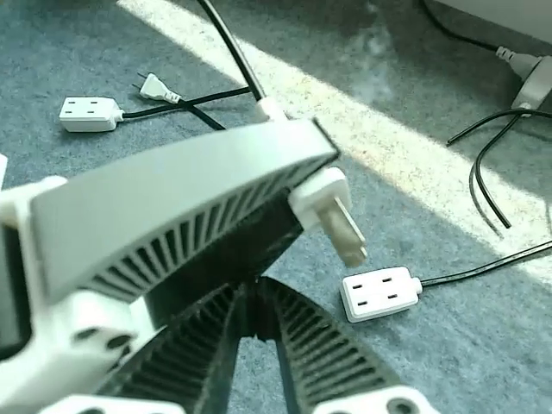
Q1. Find the distance between the point at (539,275) and the white socket block at pixel (379,294). Measure in inches. Number only.
A1. 4.9

Q2. How far do you reckon the point at (286,38) is from the point at (42,31)? Measure in inches. Number only.
A2. 11.6

Q3. Looking at this photo, what's the depth of the white socket block at pixel (379,294)? Measure in inches. Number only.
A3. 10.6

Q4. How much distance separates the camera from the point at (39,366)? Measure in inches. Number only.
A4. 3.1

